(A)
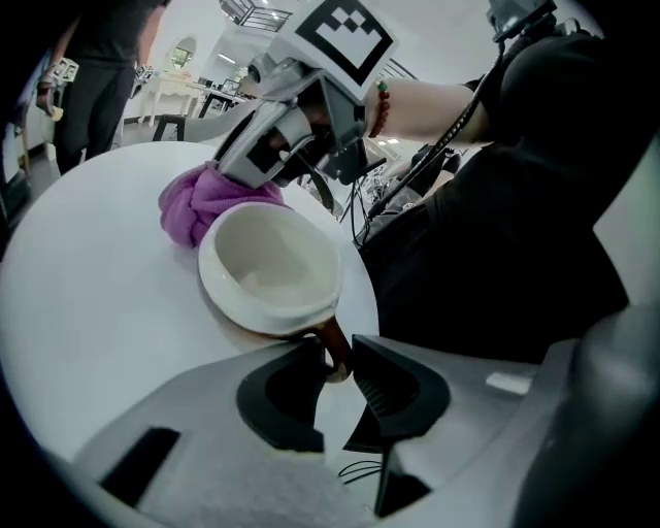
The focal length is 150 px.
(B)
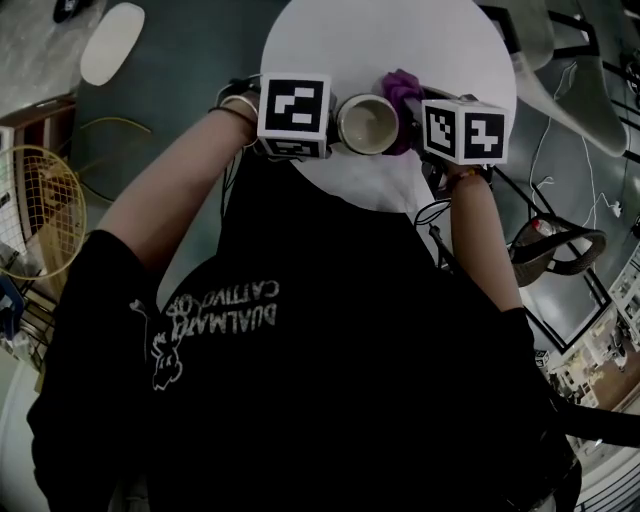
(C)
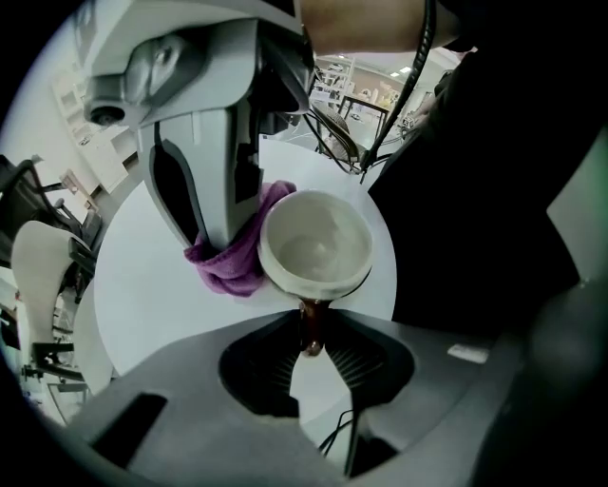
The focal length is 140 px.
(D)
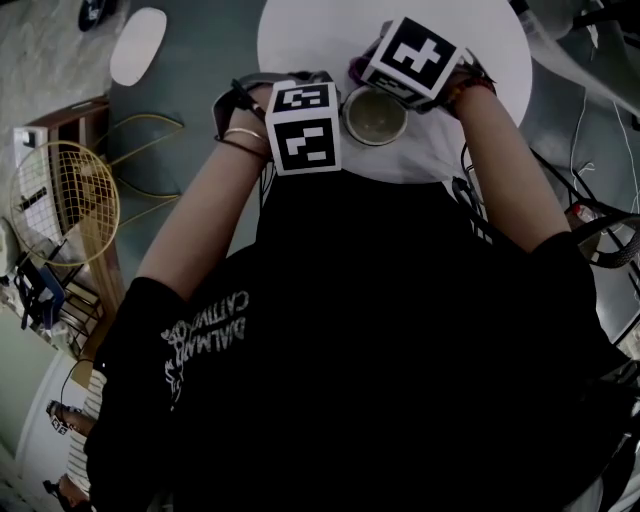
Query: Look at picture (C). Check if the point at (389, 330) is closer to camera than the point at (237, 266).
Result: yep
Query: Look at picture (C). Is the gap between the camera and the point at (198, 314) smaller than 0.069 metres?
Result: nope
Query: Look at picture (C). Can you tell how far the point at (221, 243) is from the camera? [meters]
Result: Looks like 0.073 metres.
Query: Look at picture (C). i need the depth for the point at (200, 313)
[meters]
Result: I'd estimate 0.164 metres.
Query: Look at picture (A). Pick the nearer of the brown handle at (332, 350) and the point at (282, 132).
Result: Should be the point at (282, 132).
